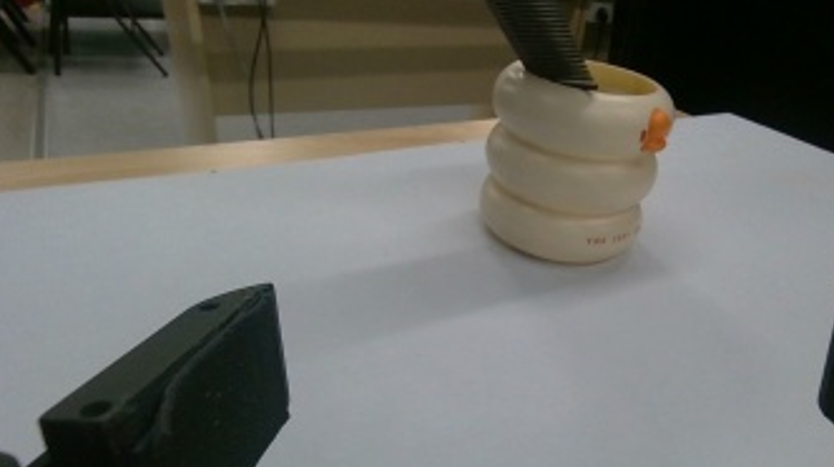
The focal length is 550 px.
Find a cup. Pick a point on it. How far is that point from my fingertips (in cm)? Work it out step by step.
Where the fingertips would meet: at (544, 324), depth ≈ 11.2 cm
Cup: at (574, 139), depth ≈ 27.8 cm
Forward = object depth - fingertip depth = 27.8 - 11.2 = 16.6 cm
Right of the fingertips ≈ 3.1 cm
Down from the fingertips ≈ -8.5 cm
Straight-line distance = sqrt(forward^2 + right^2 + down^2) = sqrt(16.6^2 + 3.1^2 + (-8.5)^2) = 18.9 cm
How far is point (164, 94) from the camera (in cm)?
247.6
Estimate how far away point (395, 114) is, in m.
1.692
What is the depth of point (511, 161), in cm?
30.3
